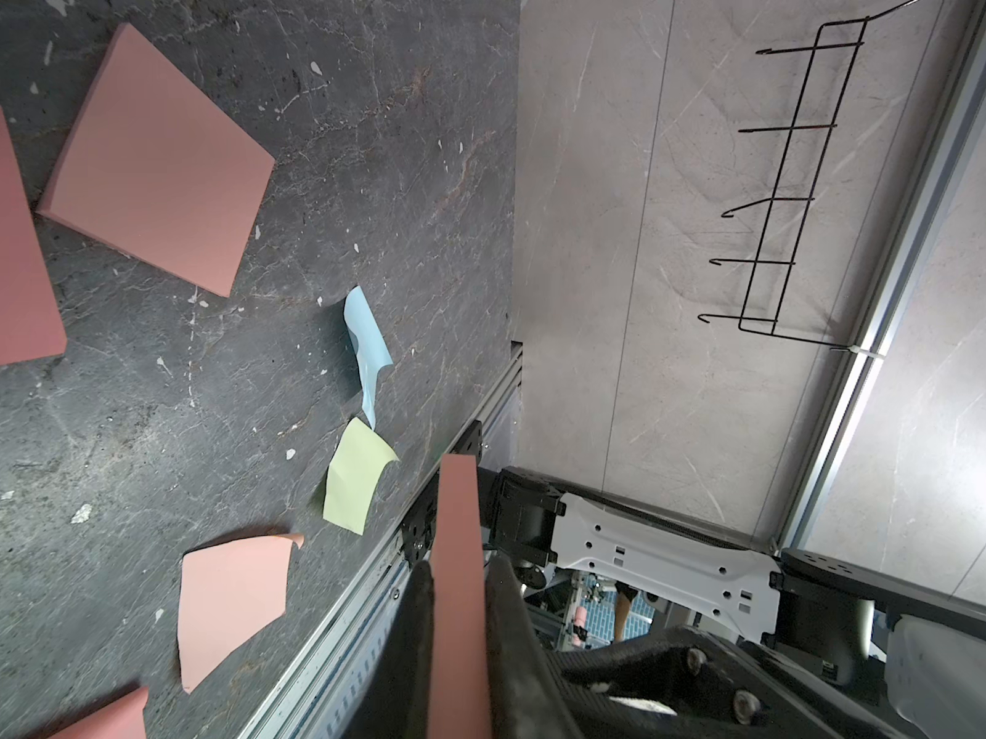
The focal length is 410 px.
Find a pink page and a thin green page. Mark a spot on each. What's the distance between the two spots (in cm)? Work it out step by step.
Pink page: at (161, 175), depth ≈ 17.6 cm
Thin green page: at (362, 455), depth ≈ 34.6 cm
Difference across the image ≈ 15.7 cm
Depth difference = 34.6 − 17.6 = 17.0 cm
Total distance = √(difference across the image² + depth difference²) = √(15.7² + 17.0²) = 23.1 cm
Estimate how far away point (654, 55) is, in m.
0.532
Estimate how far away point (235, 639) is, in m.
0.252
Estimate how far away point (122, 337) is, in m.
0.175
